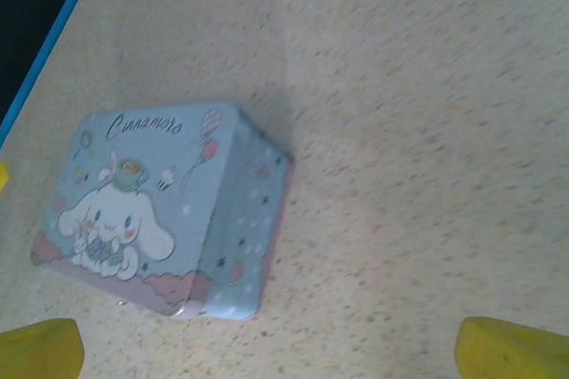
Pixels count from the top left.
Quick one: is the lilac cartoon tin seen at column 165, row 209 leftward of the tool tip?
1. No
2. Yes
2
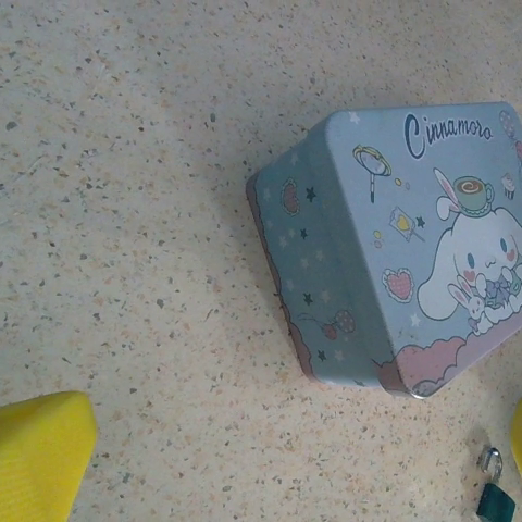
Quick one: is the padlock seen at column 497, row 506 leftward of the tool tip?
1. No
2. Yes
1
